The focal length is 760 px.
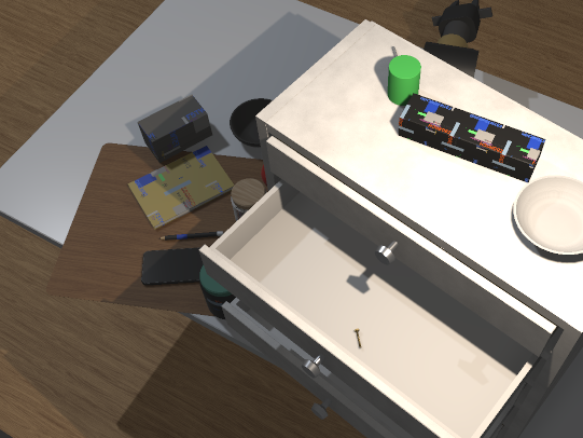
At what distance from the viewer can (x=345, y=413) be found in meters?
1.136

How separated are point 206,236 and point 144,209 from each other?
141 millimetres

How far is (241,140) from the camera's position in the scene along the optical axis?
1.566 metres

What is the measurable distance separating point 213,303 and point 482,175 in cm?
58.1

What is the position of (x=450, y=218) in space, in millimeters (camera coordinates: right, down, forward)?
(195, -1, 917)

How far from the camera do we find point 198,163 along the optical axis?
5.180 ft

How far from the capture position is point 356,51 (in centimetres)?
107.9

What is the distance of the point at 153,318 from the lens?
211.6 cm

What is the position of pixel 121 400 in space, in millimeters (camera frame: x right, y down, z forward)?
(-441, 472, 1995)

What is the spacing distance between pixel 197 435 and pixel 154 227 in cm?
67.8

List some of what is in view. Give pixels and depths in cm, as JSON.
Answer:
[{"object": "phone", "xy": [171, 267], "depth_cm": 145.3}, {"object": "cylinder", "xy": [403, 79], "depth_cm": 97.5}, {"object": "pen", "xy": [192, 235], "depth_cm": 148.7}, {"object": "box", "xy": [175, 128], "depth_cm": 155.5}]

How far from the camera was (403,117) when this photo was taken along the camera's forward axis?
0.959 m

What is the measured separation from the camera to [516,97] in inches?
64.24

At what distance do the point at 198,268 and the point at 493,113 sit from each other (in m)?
0.672

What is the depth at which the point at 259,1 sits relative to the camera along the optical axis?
184.6cm
